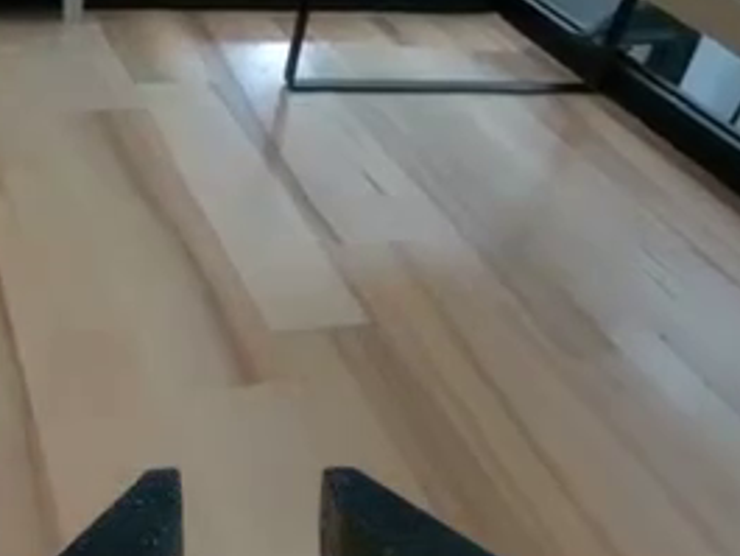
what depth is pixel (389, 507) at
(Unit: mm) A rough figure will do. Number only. 97
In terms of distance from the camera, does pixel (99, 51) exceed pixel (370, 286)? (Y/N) Y
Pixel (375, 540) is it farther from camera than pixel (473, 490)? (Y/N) N
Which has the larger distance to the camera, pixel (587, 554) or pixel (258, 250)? pixel (258, 250)
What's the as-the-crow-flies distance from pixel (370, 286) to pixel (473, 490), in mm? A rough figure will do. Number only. 103
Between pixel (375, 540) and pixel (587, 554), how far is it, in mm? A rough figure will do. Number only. 231
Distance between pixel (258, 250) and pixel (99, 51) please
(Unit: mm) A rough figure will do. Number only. 190
